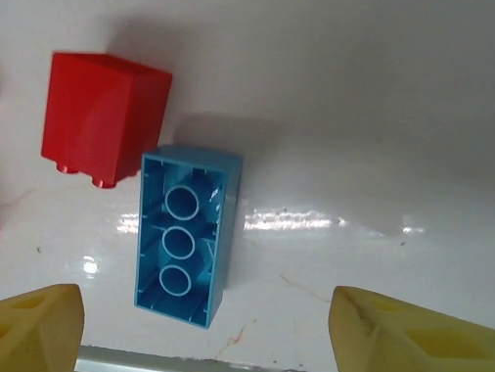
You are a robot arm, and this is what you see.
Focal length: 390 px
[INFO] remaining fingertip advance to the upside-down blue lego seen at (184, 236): 2.0 inches.
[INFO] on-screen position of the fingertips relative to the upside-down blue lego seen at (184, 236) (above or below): Below.
